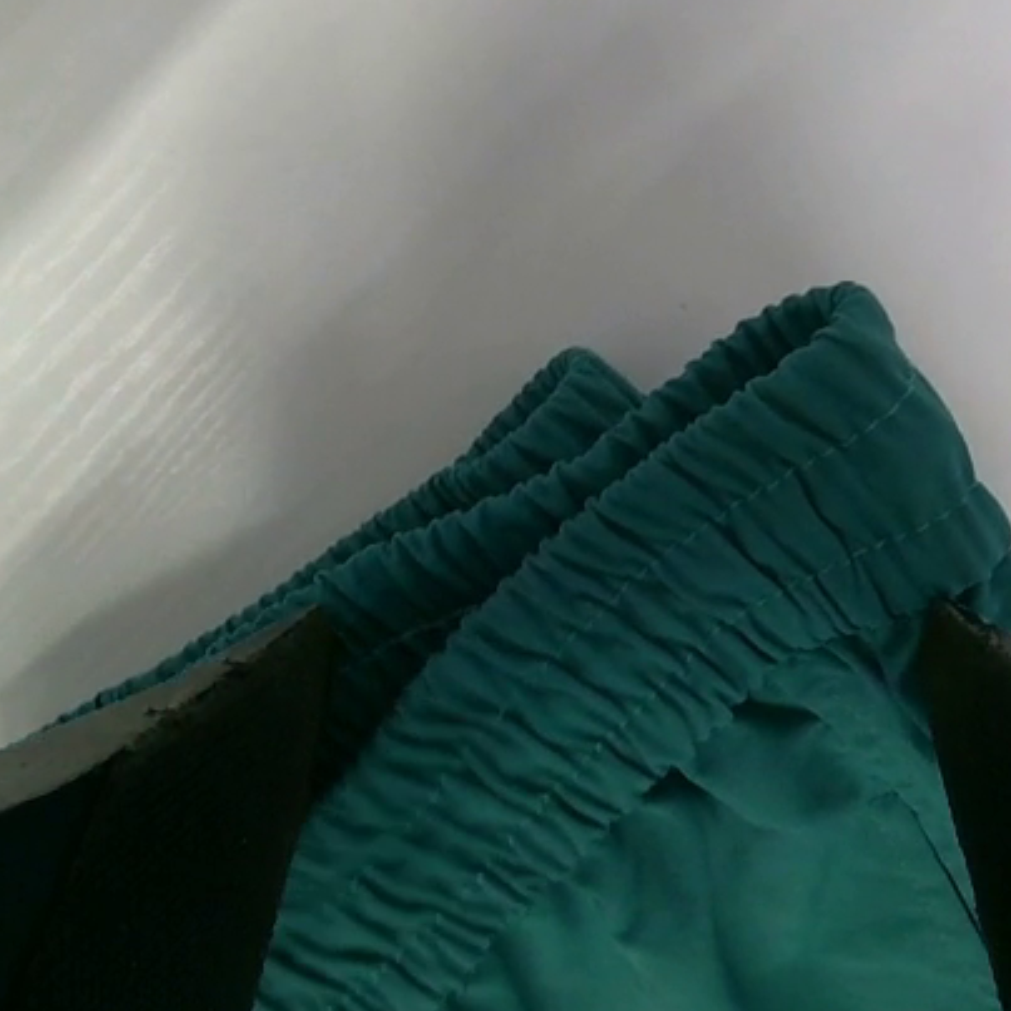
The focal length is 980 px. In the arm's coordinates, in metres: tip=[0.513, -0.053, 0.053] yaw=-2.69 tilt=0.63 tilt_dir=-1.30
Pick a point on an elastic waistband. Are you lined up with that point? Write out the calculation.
Elastic waistband: at (703, 553)
Spot straight below the gripper: (621, 624)
Error right in the picture ≈ 0.013 m
Error up in the picture ≈ 0.010 m
Picture right, in the arm's axes = (cos(yaw), sin(yaw)) = (cos(-2.69), sin(-2.69)) = (-0.900, -0.436)
Picture up, in the arm's axes = (-sin(yaw), cos(yaw)) = (0.436, -0.900)
Move = error right · picture right + error up · picture up = 0.013 · (-0.900, -0.436) + 0.010 · (0.436, -0.900) = (-0.007, -0.015) m
Goal = tip + move = (0.513, -0.053) + (-0.007, -0.015) = (0.506, -0.068) m
Length of the move = √((-0.007)² + (-0.015)²) = 0.017 m
Lined up (within 0.02 m)? 0.017 < 0.02, so yes
